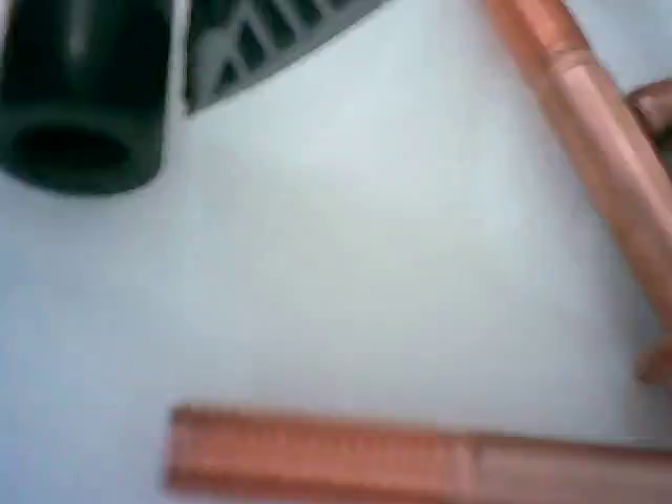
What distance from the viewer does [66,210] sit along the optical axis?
149mm

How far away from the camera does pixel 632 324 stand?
155mm

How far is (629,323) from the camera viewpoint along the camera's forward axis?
0.155 meters

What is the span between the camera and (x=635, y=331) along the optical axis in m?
0.156

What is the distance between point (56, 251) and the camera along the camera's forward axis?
15.5cm

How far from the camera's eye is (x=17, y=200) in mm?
148

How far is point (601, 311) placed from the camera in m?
0.154

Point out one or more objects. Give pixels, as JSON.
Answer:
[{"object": "black sleeve", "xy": [85, 95]}]

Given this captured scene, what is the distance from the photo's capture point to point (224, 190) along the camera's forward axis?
14.5 cm
